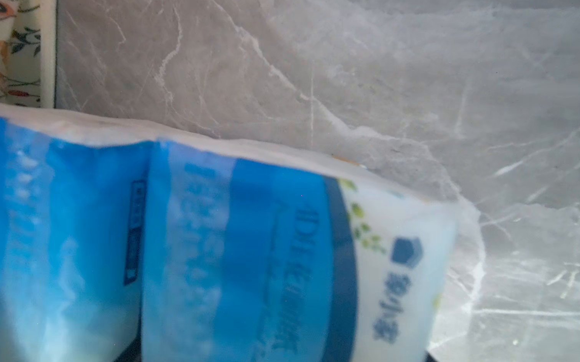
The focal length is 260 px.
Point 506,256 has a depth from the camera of 5.0 inches.
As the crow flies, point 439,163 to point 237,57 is 4.5 inches.
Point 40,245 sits 2.5 inches from the camera.
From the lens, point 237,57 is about 5.5 inches away.
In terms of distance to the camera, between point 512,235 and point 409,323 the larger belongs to point 512,235.
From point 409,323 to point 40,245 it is 3.5 inches.
